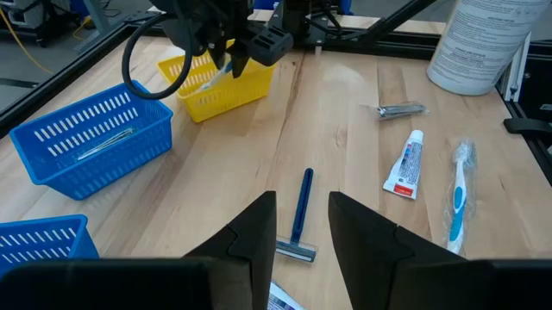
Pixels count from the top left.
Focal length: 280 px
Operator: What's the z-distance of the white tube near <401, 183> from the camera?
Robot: 33 cm
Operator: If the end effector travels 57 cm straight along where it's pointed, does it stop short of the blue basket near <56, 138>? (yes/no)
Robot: No
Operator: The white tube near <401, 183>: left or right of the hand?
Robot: Right
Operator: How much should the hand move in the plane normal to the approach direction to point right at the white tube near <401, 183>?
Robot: 13 cm to the right; 8 cm down
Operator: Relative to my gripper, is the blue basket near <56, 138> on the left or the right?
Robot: Left
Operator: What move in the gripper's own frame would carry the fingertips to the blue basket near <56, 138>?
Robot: 29 cm to the left; 4 cm down; 24 cm forward
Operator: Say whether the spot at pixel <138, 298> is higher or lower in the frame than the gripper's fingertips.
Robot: Lower
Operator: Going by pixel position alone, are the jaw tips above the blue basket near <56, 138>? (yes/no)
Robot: No
